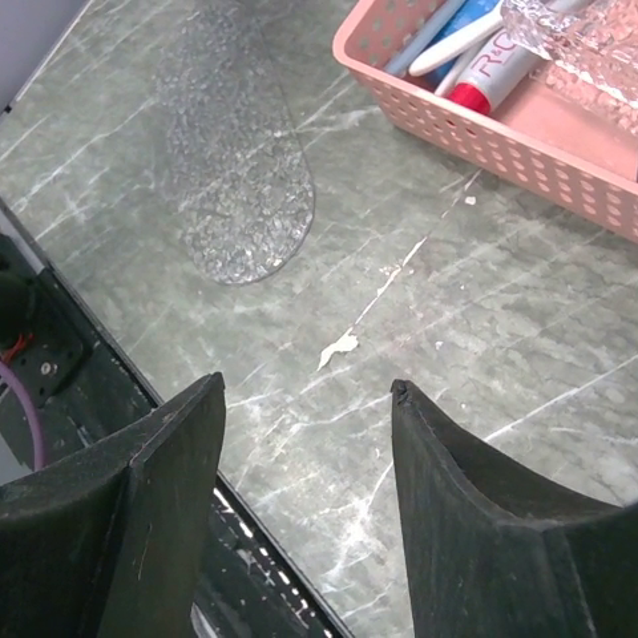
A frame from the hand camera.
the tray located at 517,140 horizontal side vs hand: Right
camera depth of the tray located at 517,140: 11.5 in
